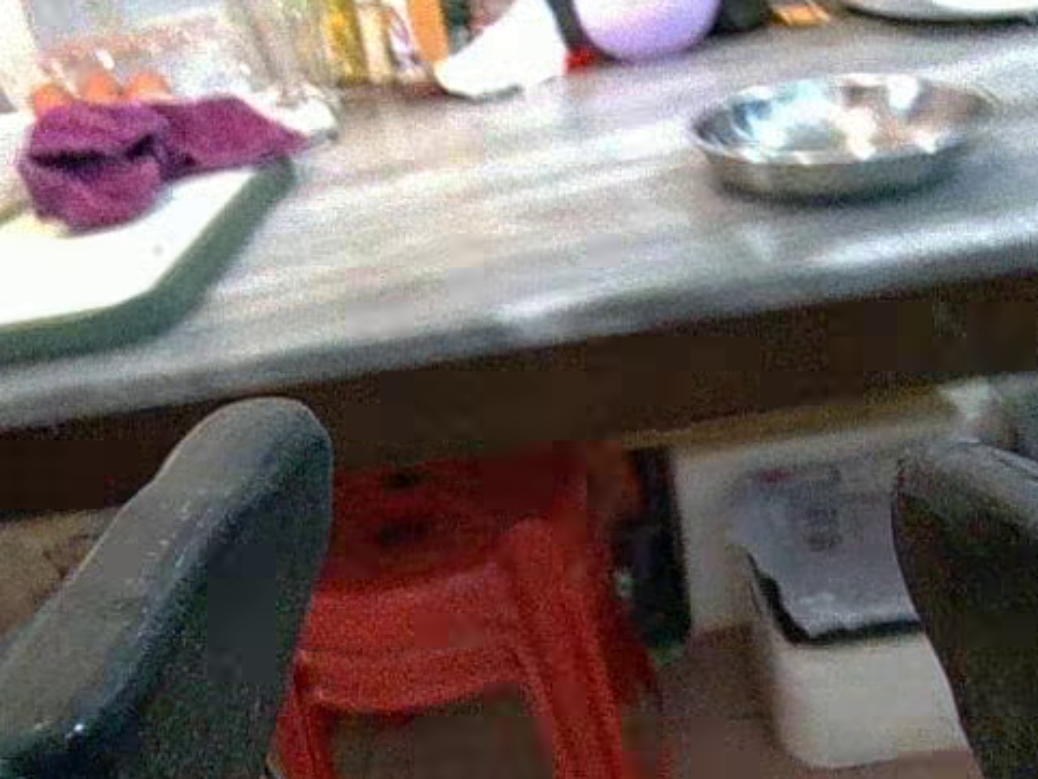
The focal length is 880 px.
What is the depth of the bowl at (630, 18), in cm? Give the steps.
True size ≈ 12.7 cm
Endpoints: (581, 25), (718, 7)
Size in pixels = sqrt((718 - 581)^2 + (25 - 7)^2) = 138 px
Depth = focal length * true size / size in pixels = 880 * 12.7 / 138 = 81.0 cm
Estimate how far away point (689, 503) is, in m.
1.002
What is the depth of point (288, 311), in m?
0.423
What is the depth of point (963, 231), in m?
0.382
